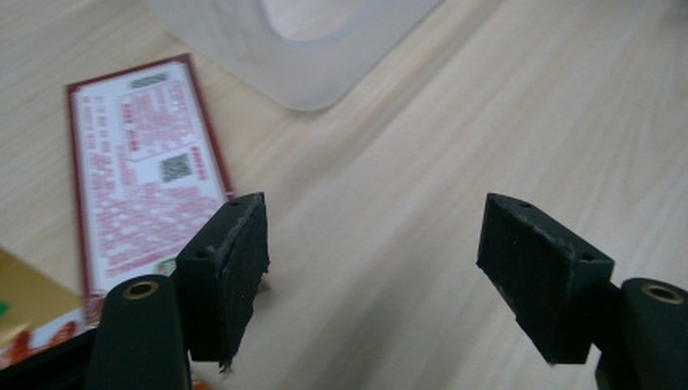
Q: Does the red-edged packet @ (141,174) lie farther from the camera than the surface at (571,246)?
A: yes
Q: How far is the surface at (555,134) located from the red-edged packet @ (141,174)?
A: 200 millimetres
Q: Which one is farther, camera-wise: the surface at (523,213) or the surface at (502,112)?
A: the surface at (502,112)
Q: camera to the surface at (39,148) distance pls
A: 178 millimetres
